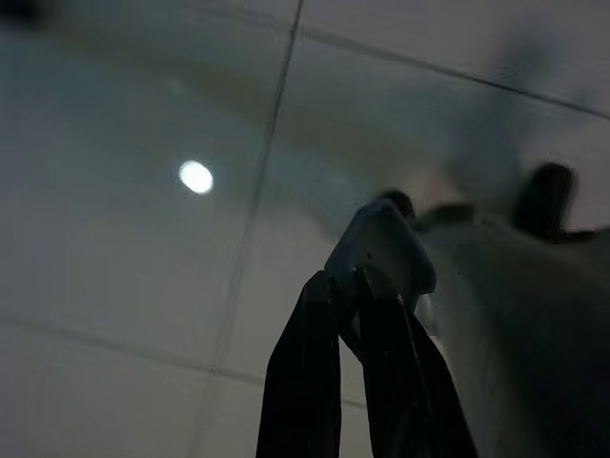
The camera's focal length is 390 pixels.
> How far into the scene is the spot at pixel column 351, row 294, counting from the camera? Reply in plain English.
Looks like 10.8 centimeters.
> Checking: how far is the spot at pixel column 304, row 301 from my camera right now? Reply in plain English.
9.0 centimeters, roughly.
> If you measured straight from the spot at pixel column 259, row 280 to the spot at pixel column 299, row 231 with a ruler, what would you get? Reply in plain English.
~10.9 centimeters
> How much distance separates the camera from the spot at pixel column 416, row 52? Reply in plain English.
The camera is 56.6 centimeters from the spot at pixel column 416, row 52.
